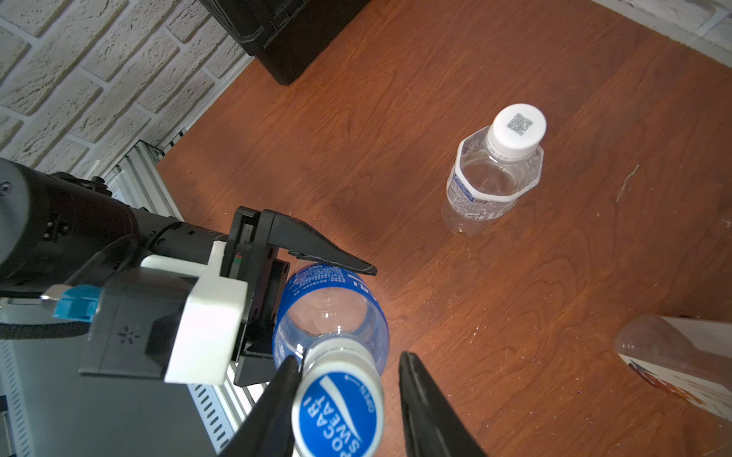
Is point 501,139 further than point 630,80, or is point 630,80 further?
point 630,80

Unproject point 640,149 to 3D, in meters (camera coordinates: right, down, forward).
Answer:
(0.368, -0.089, 0.327)

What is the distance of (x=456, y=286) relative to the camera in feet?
1.139

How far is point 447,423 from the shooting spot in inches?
2.48

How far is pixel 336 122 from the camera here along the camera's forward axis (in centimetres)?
44.7

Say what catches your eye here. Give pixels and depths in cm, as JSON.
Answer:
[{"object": "white-labelled bottle", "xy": [491, 190], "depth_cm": 19.7}, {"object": "table", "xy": [356, 119], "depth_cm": 43.9}]

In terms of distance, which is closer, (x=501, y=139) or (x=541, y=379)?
(x=501, y=139)

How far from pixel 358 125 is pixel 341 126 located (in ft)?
0.102

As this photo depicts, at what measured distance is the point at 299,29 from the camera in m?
0.424

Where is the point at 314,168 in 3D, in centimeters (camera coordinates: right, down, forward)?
(-6.6, -8.9, 44.0)

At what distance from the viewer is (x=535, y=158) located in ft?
0.616

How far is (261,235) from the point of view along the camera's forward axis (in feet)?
0.553

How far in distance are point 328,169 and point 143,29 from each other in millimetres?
404

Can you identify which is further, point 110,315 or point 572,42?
point 572,42

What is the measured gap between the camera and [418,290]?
1.174 feet

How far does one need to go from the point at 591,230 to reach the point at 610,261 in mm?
39

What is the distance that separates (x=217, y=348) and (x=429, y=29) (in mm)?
525

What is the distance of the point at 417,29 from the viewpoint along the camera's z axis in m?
0.445
